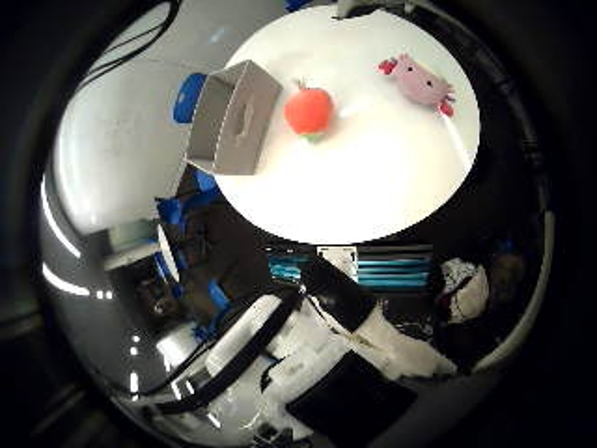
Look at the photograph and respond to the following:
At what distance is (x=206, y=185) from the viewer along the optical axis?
1161mm

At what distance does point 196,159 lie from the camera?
0.424 metres

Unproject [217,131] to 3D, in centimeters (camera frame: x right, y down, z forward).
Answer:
(-31.3, -35.0, 44.7)

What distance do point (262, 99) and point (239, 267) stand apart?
6.839ft

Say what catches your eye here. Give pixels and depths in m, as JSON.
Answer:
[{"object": "round white table", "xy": [374, 187], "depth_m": 0.300}, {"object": "grey open-topped container", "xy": [234, 118], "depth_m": 0.288}]

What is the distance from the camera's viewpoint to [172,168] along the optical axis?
2.027m

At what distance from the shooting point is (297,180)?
0.390 meters

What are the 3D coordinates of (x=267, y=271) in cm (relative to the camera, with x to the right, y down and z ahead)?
(-36.4, 64.7, 168.5)

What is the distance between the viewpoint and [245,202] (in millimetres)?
506

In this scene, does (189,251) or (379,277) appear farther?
(189,251)

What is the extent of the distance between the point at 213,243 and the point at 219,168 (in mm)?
2283

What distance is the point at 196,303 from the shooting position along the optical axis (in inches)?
147.25

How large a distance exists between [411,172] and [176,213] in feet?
4.526

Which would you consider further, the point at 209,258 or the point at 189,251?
the point at 189,251

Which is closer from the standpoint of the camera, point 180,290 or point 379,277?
point 379,277

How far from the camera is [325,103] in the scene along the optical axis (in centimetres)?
23.7

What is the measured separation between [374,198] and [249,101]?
40.7 cm

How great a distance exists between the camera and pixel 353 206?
332 millimetres
